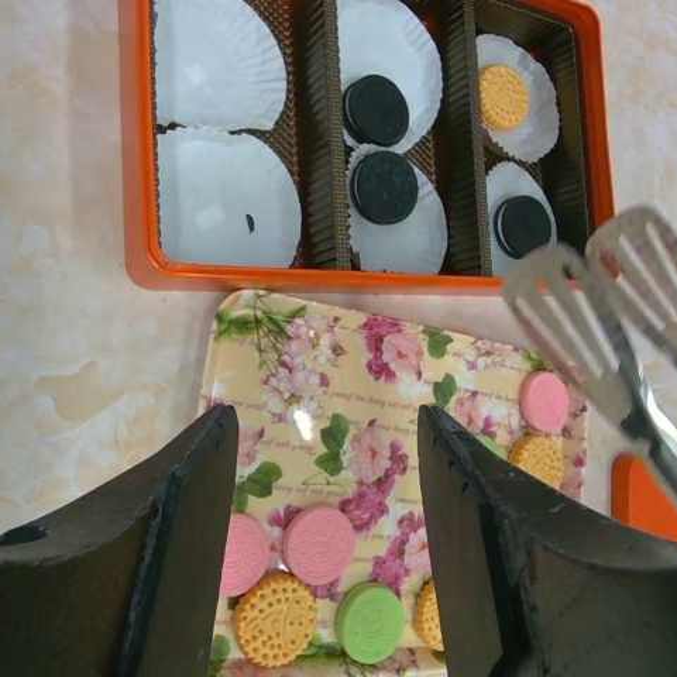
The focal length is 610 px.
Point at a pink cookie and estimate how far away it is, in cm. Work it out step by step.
Position in the image: (318, 539)
Endpoints: (297, 577), (340, 512)
Apparent size = √((340 − 297)² + (577 − 512)²) = 78 px
Physical size ≈ 4.3 cm
Distance = focal length × physical size ÷ apparent size = 610 × 4.3 ÷ 78 = 33.6 cm
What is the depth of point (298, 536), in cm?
34.7
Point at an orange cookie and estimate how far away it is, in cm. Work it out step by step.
Position in the image: (504, 95)
Endpoints: (503, 66), (507, 131)
Apparent size = √((507 − 503)² + (131 − 66)²) = 65 px
Physical size ≈ 4.9 cm
Distance = focal length × physical size ÷ apparent size = 610 × 4.9 ÷ 65 = 46.0 cm
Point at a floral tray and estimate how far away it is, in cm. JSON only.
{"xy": [326, 373], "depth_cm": 37.1}
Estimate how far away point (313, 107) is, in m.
0.353
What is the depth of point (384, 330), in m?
0.388
